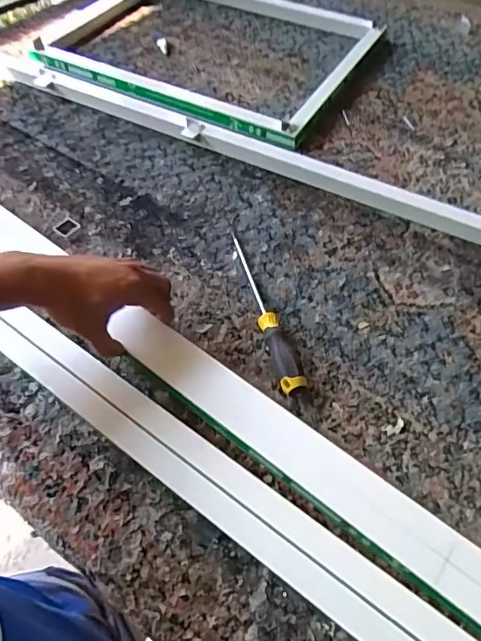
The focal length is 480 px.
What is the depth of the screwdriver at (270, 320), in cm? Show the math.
Opposite edges: (233, 231), (288, 398)
Physical size across the view ≈ 20.3 cm
Apparent size = √((288 − 233)² + (398 − 231)²) = 176 px
Depth = focal length × physical size / apparent size = 480 × 20.3 / 176 = 55.4 cm
